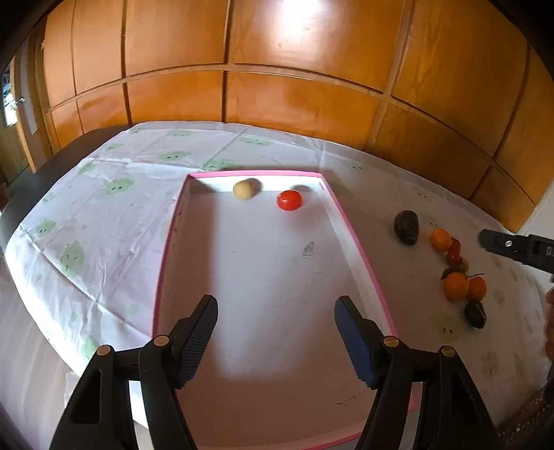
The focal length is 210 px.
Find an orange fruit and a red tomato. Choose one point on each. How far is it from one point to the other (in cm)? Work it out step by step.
Orange fruit: pixel (441, 239), depth ≈ 26.4 cm
Red tomato: pixel (289, 200), depth ≈ 25.8 cm
Gap in the image plane ≈ 25.3 cm
Depth gap = 26.4 − 25.8 = 0.6 cm
Straight-line distance = √(gap in the image plane² + depth gap²) = √(25.3² + 0.6²) = 25.3 cm
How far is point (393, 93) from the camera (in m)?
0.346
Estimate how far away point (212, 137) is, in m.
0.408
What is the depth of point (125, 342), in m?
0.141
